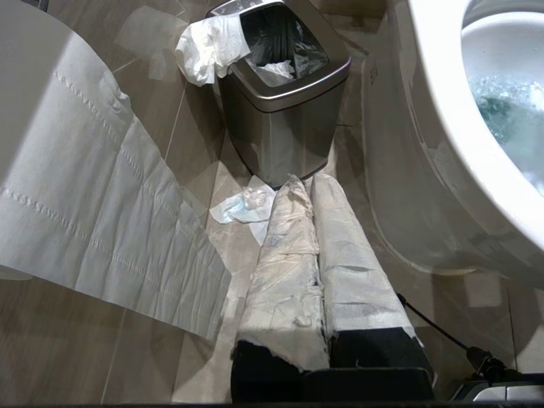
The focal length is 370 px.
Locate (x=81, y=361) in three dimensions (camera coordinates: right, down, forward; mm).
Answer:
(-187, 155, 361)

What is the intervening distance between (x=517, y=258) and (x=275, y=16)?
535 millimetres

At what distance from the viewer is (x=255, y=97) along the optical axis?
0.545 meters

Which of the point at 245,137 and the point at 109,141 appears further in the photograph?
the point at 245,137

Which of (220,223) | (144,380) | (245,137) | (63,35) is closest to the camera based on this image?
(63,35)

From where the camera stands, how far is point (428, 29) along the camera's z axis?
42.8 centimetres

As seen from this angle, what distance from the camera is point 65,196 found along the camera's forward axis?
158mm

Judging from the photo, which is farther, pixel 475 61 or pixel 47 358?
pixel 475 61

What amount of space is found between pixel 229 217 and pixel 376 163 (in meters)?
0.326

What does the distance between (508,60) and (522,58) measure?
0.064ft

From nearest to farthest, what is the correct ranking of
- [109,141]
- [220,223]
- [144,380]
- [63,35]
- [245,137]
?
[63,35] < [109,141] < [144,380] < [245,137] < [220,223]

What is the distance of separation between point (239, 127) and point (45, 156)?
538 mm

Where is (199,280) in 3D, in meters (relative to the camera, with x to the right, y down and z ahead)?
(-0.077, 0.082, 0.396)

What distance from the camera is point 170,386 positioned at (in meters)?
0.648

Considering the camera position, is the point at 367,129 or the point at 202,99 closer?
the point at 202,99

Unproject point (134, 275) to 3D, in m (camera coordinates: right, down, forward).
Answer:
(-0.088, 0.046, 0.236)

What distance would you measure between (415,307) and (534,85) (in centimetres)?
42.9

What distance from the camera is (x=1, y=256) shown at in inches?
5.04

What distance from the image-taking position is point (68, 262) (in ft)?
0.539

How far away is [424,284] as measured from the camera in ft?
2.359

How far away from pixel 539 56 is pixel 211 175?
605 millimetres

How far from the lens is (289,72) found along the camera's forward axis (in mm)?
728

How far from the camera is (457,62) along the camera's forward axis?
0.407m
